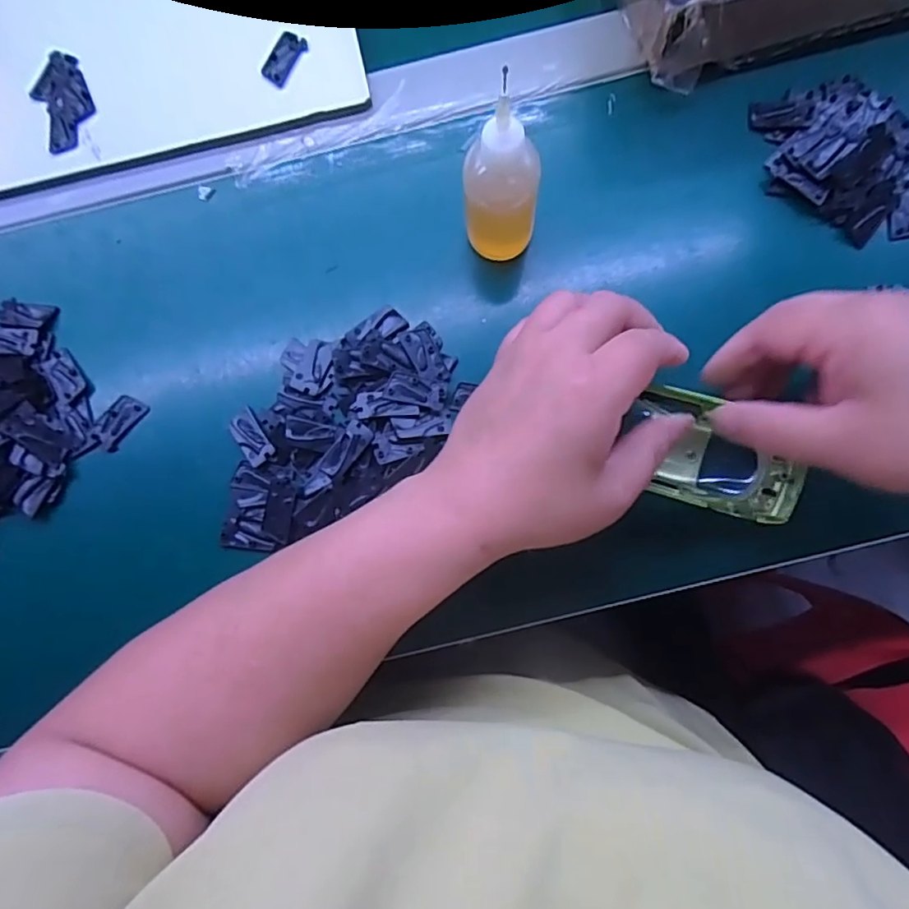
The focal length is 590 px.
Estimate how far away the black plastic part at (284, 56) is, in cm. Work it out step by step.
Endpoints: (299, 36), (269, 82)
Real span ≈ 3.4 cm
Span in pixels = √((299 − 269)² + (82 − 36)²) = 55 px
Distance from the camera = focal length × real span / span in pixels = 590 × 3.4 / 55 = 36.5 cm
